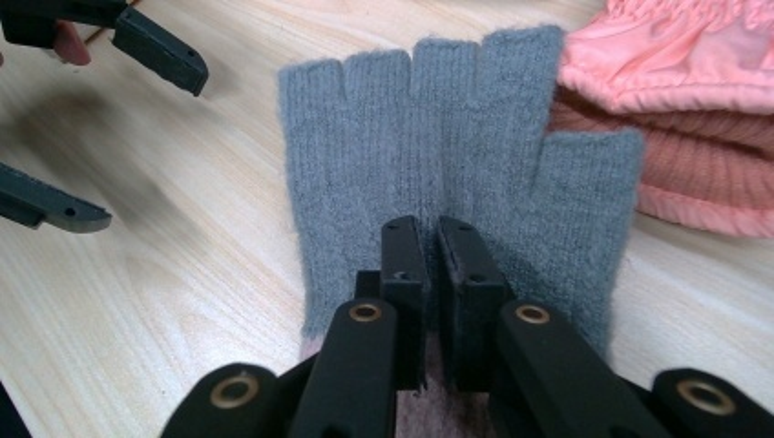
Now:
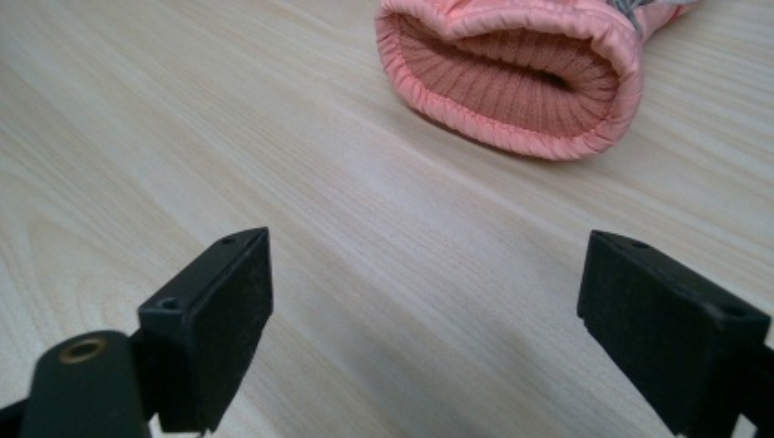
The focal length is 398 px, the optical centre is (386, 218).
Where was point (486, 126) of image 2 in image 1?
[644, 194]
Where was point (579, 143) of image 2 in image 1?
[771, 219]
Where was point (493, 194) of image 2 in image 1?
[658, 273]
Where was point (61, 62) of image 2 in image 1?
[168, 132]
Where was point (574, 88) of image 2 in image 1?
[770, 158]
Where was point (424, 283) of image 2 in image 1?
hidden
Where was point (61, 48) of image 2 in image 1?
[165, 116]
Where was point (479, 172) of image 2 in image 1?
[636, 245]
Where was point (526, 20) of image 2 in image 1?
[731, 103]
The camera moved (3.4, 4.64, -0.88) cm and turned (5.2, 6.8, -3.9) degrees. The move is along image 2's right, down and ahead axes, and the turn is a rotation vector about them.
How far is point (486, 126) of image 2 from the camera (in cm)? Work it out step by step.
Same point in image 1: (644, 194)
Lens distortion: small
Without the rotation = (644, 194) rotated by (-5.2, -6.8, 3.9) degrees = (581, 245)
Parallax in y = 245 - 126 = 119 px
Pixels from centre = 245 - 218 = 27 px
Depth = (focal length × move down - pixels from centre × move ahead) / parallax = (398 × 4.64 - 27 × (-0.88)) / 119 = (1846.72 - (-23.76)) / 119 = 1870.48 / 119 = 15.7 cm
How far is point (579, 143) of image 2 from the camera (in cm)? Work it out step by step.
Same point in image 1: (771, 219)
Lens distortion: small
Without the rotation = (771, 219) rotated by (-5.2, -6.8, 3.9) degrees = (689, 276)
Parallax in y = 276 - 143 = 133 px
Pixels from centre = 276 - 218 = 58 px
Depth = (focal length × move down - pixels from centre × move ahead) / parallax = (398 × 4.64 - 58 × (-0.88)) / 133 = (1846.72 - (-51.04)) / 133 = 1897.76 / 133 = 14.3 cm
